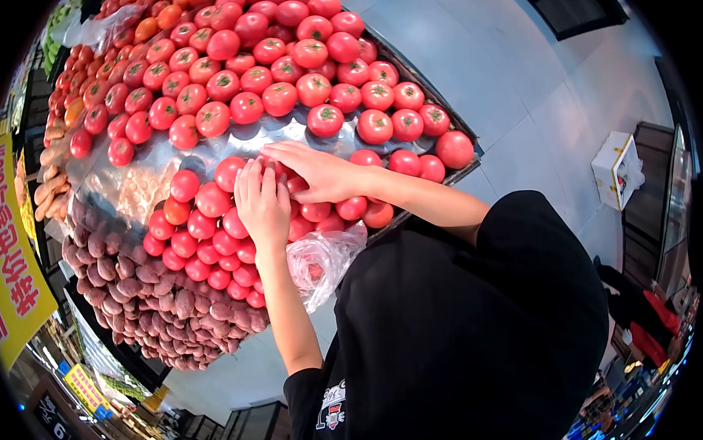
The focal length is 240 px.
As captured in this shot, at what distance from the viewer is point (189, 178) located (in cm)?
38.4

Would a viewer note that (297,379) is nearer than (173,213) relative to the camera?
Yes

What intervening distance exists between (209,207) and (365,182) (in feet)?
0.987

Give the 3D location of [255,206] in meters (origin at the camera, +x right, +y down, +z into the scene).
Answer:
(-0.148, -0.022, 0.348)

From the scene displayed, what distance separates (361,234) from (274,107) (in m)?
0.339

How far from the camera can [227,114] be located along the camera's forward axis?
1.180 ft

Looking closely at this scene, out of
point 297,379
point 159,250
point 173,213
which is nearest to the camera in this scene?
point 297,379

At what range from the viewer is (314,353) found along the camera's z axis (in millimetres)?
424

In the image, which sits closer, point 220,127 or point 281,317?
point 220,127

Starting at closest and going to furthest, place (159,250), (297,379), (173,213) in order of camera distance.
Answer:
(297,379), (173,213), (159,250)

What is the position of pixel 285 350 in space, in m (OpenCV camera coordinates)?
(-0.128, 0.250, 0.399)

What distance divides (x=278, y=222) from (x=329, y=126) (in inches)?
7.91

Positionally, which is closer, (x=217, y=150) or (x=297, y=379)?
(x=297, y=379)

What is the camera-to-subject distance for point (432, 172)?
51.4 centimetres

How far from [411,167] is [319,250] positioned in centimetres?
25.4

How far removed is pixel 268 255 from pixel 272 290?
2.70 inches

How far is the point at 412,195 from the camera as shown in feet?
1.247

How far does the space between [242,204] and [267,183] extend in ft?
0.182

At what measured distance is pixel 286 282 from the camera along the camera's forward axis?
0.403 metres

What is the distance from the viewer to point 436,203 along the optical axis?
37.9 centimetres

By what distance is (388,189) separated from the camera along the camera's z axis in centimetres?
37.6

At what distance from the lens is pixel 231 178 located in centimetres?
39.1

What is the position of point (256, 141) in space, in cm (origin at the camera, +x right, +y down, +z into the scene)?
(-18.3, -15.5, 42.1)
